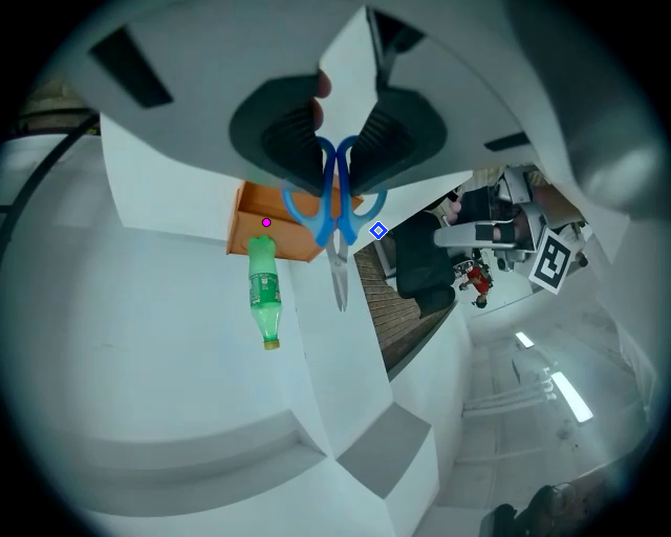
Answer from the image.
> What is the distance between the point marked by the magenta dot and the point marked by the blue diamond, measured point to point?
15.6 in
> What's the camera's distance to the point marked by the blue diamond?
22.0 in
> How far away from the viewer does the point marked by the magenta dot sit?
11.8 in
